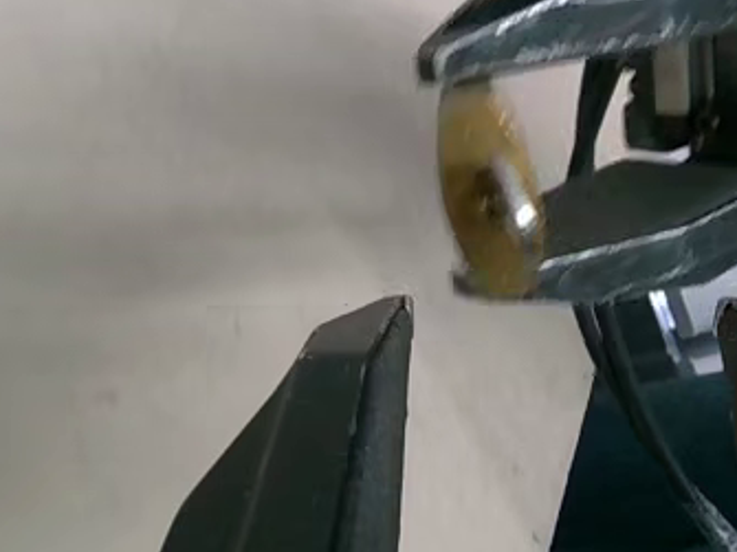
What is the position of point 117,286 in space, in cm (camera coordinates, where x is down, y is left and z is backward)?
(0.2, 4.7, -17.4)

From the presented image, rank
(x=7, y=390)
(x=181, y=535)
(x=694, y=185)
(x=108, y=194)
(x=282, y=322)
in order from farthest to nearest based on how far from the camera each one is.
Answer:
(x=282, y=322), (x=108, y=194), (x=7, y=390), (x=694, y=185), (x=181, y=535)

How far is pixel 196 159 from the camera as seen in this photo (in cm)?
20.1

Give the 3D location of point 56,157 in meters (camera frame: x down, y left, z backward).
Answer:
(-0.022, 0.058, -0.171)

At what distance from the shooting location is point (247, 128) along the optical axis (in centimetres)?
21.8

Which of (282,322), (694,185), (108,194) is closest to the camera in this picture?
(694,185)

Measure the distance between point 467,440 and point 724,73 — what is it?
14.4 centimetres

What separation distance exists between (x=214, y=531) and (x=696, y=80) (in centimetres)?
11.9

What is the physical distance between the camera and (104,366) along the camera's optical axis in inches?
6.59

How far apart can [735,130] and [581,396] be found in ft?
0.668

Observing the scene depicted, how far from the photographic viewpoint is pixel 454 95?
93 millimetres

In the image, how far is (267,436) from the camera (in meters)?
0.075

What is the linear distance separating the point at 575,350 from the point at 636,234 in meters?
0.237

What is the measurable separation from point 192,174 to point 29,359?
0.193ft

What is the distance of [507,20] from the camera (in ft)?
0.300

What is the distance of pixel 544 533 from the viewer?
280 mm

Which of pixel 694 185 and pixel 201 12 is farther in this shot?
pixel 201 12

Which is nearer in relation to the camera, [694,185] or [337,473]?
[337,473]

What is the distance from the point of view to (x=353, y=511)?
0.224 feet

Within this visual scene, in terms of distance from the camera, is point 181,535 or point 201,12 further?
point 201,12

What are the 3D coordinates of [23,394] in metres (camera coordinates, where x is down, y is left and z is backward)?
(0.020, 0.057, -0.153)

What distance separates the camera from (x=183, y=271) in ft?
0.618

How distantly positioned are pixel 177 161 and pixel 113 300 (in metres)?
0.038
